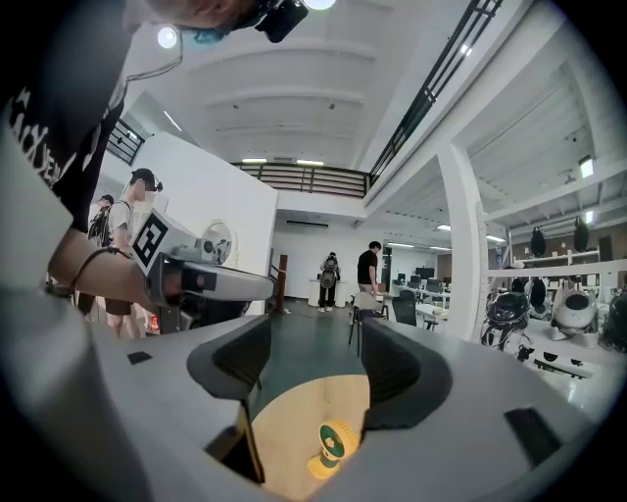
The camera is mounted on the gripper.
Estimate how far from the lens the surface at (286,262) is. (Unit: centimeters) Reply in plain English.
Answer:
From the viewpoint of this photo, the surface at (286,262) is 327.8 centimeters away.
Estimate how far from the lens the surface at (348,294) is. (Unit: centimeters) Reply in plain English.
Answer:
From the viewpoint of this photo, the surface at (348,294) is 417.6 centimeters away.
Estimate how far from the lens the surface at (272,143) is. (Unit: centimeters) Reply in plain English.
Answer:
From the viewpoint of this photo, the surface at (272,143) is 541.0 centimeters away.
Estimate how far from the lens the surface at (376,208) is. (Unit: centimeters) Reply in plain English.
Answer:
From the viewpoint of this photo, the surface at (376,208) is 280.3 centimeters away.
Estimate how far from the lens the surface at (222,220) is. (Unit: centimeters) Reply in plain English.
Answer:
From the viewpoint of this photo, the surface at (222,220) is 179.8 centimeters away.
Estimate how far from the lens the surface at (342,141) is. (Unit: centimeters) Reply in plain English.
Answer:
From the viewpoint of this photo, the surface at (342,141) is 492.3 centimeters away.
